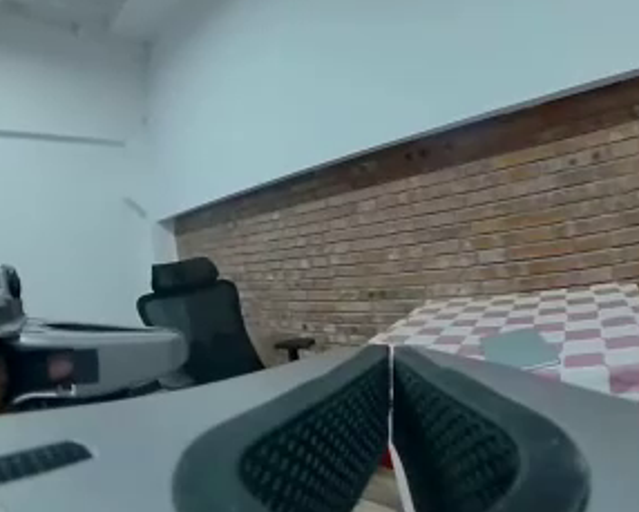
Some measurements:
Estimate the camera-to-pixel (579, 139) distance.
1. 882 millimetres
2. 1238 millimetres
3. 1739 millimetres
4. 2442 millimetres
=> 1
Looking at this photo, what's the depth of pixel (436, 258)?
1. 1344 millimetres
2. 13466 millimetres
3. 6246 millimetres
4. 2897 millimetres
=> 1
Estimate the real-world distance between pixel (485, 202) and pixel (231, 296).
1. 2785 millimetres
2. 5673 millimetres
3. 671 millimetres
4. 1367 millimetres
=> 4
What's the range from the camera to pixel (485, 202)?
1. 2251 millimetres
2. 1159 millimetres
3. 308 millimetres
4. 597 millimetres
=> 2
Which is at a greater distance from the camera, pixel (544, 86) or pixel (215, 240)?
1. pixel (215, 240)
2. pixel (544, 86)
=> 1
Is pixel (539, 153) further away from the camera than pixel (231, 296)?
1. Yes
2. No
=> 2
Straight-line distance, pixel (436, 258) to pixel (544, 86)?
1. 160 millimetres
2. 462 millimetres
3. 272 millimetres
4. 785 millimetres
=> 4
